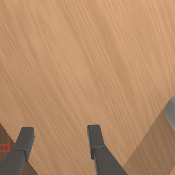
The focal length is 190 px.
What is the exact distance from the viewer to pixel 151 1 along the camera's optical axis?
0.20 metres

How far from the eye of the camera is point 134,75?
8.88 inches

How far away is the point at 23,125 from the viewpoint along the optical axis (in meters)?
0.24

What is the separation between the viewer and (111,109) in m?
0.24

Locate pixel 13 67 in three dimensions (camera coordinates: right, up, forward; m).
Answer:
(-0.086, 0.024, 0.212)

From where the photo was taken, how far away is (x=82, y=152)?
0.856 ft

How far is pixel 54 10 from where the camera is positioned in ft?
0.64

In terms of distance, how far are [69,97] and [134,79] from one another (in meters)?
0.08

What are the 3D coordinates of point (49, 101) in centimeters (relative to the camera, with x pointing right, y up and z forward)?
(-4.7, -1.7, 23.0)

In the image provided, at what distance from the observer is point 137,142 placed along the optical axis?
0.26 m

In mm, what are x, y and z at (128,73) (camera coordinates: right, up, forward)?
(48, 17, 224)

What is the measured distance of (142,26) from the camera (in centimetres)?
20.6

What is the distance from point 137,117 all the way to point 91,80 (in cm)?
7.9

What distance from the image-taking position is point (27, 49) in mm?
206
